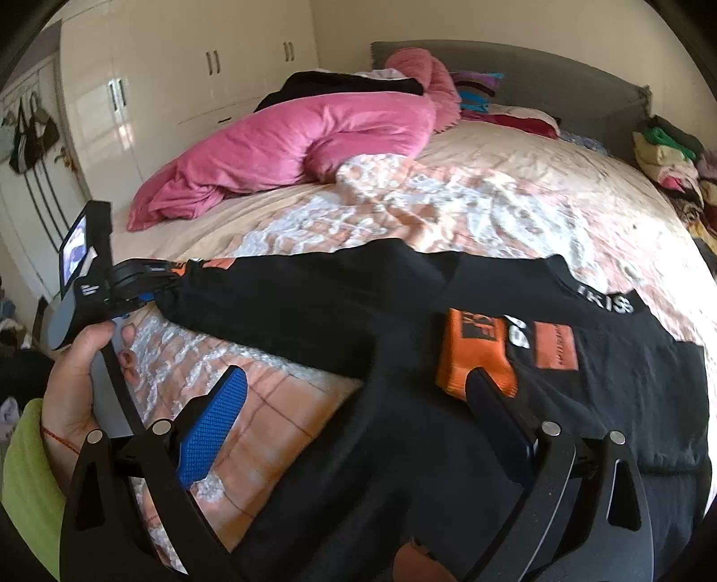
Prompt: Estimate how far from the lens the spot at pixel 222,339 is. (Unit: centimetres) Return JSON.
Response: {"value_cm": 23}

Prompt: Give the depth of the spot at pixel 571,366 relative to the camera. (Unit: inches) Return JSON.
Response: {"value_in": 7}

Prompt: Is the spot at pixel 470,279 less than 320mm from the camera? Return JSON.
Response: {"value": true}

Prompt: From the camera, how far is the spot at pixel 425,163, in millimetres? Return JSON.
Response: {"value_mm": 615}

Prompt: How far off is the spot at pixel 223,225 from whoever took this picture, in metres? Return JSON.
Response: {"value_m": 0.44}

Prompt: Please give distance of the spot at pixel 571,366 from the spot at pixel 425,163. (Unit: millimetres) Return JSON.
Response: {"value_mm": 587}

